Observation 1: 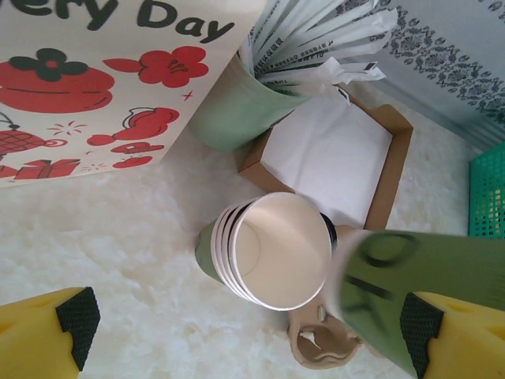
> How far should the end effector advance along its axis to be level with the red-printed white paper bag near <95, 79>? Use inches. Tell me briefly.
4 inches.
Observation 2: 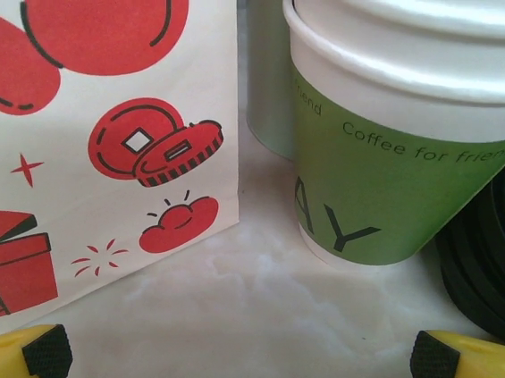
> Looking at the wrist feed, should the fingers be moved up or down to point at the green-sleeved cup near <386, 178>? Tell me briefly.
Up, toward the green-sleeved cup near <386, 178>.
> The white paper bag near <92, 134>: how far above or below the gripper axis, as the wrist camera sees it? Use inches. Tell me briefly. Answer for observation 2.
Just 2 inches up.
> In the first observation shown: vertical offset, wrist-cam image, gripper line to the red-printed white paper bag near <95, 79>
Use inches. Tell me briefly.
2 inches up in the wrist view.
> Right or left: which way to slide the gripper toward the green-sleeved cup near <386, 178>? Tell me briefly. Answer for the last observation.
Looks like right.
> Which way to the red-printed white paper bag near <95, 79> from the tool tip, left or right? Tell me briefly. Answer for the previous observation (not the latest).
Looks like left.
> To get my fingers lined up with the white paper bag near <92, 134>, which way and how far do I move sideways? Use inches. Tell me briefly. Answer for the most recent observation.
Just about 2 inches left.
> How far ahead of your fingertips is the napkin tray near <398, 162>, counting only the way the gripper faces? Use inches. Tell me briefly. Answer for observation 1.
Approximately 15 inches.
